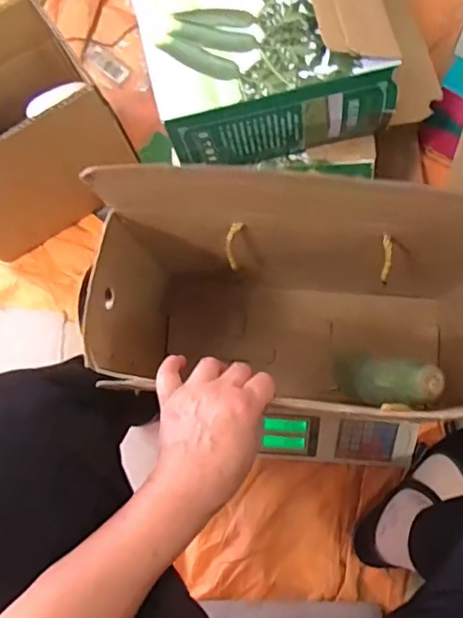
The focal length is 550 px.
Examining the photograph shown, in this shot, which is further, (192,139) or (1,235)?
(1,235)

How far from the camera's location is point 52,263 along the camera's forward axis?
0.91 meters

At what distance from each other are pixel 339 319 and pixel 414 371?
23.6 centimetres

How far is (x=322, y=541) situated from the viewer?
74.9cm

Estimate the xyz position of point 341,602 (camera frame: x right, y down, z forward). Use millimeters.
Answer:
(151, 399, 730)

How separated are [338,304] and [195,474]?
14.62 inches

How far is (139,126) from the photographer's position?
0.97 meters

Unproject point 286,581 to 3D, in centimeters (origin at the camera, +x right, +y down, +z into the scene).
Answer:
(7.7, 37.2, 73.9)

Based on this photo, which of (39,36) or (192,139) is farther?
(39,36)

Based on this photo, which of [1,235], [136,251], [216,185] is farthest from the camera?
[1,235]

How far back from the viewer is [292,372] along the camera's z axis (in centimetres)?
71.6

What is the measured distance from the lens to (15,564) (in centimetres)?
42.3

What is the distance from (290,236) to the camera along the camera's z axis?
1.830 feet

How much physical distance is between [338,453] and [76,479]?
404 millimetres

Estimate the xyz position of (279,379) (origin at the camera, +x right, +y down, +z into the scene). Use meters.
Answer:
(0.066, 0.093, 0.717)

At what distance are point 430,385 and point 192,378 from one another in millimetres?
209

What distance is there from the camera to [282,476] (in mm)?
768

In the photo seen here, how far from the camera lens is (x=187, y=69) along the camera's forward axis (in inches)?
24.68

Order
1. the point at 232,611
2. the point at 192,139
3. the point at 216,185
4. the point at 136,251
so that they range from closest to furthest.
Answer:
the point at 216,185
the point at 136,251
the point at 192,139
the point at 232,611

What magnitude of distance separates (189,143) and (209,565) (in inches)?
21.79

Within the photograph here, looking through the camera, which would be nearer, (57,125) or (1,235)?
(57,125)

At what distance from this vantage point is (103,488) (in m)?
0.47

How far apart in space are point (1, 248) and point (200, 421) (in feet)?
1.84
